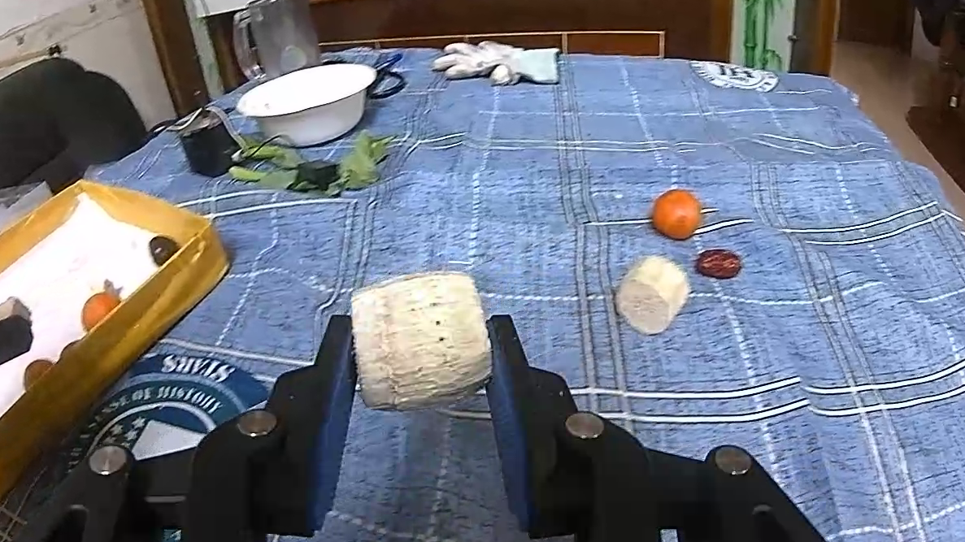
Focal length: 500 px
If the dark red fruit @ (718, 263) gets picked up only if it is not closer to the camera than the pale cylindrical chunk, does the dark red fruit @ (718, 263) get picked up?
Yes
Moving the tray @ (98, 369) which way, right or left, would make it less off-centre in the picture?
Right
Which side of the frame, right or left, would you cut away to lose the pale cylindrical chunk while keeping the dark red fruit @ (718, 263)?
Left
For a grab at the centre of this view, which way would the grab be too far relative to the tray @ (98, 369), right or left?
Right
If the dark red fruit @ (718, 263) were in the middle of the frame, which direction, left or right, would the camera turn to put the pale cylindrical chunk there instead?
Left
